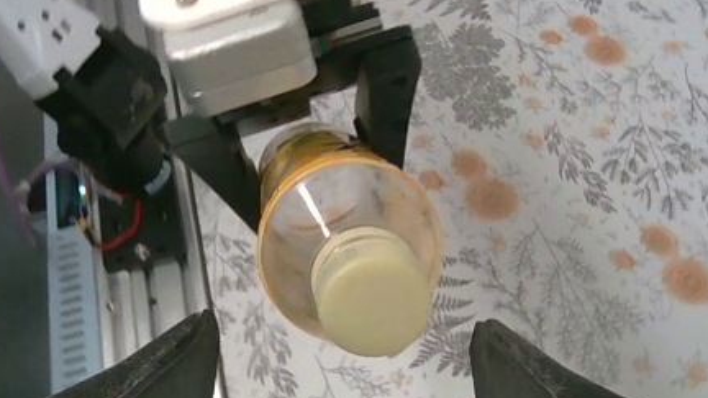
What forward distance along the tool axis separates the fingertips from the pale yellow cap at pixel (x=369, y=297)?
0.6 inches
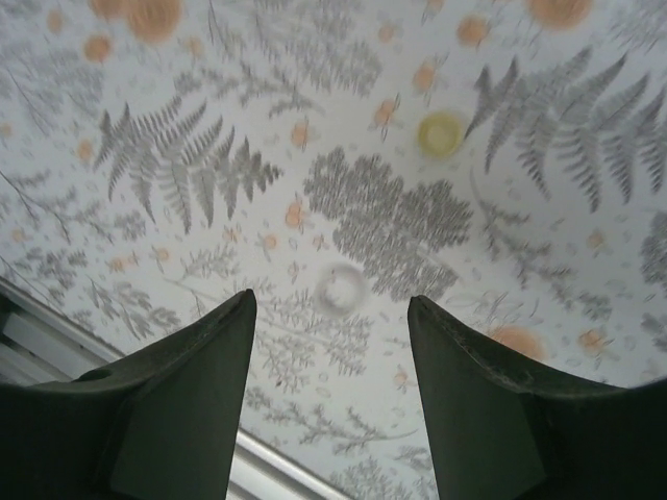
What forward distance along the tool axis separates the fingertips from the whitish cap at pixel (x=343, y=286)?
3.5 inches
